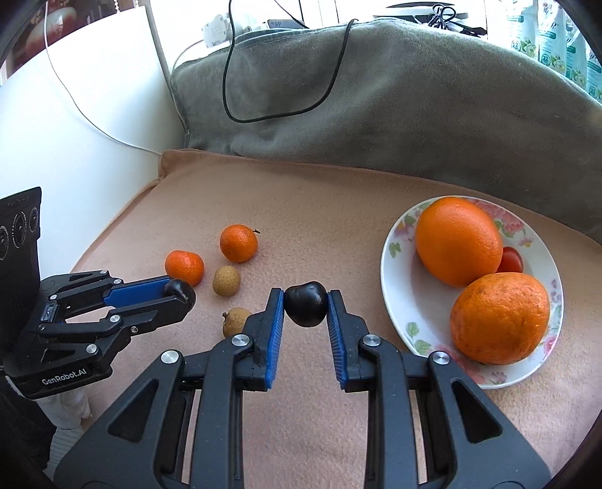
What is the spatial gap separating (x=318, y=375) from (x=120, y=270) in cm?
28.0

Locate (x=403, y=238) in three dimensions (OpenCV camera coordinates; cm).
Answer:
(8.3, 0.1, 17.9)

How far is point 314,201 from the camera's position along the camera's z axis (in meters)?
0.26

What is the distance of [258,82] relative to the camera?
236 millimetres

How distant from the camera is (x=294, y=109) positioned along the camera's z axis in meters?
0.25

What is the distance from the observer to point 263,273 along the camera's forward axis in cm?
20.9

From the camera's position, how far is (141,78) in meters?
0.27

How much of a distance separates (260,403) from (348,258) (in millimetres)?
141

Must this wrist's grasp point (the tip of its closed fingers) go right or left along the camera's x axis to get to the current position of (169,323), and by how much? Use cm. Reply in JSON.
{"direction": "left", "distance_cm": 8.7}

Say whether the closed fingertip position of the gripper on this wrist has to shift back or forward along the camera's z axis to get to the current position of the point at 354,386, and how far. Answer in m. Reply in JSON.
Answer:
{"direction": "back", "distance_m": 0.064}

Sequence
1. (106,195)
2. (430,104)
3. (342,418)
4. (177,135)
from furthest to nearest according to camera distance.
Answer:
(177,135)
(106,195)
(430,104)
(342,418)

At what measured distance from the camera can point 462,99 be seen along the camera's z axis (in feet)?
0.48

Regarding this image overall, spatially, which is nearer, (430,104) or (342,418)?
(342,418)

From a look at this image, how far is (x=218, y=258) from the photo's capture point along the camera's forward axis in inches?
9.13

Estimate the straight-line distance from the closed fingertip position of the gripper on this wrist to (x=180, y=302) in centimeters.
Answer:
7.9

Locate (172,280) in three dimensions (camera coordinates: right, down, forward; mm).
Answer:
(-92, 30, 144)

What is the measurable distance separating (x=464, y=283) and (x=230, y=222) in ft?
0.81

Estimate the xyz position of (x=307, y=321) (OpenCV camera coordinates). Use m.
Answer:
(0.003, 0.042, 0.111)

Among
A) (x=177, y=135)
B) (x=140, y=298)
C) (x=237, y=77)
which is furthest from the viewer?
(x=177, y=135)

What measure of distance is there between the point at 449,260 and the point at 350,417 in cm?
12.4

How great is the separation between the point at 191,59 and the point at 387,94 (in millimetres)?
372

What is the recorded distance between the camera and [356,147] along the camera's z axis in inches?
9.55

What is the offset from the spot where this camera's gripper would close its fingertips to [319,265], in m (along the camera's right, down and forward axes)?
(0.014, -0.012, 0.075)

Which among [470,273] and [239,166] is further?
[239,166]

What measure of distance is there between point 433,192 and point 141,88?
50.2 cm

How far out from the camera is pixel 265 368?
6.8cm

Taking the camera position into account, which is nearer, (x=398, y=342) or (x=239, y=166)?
(x=398, y=342)
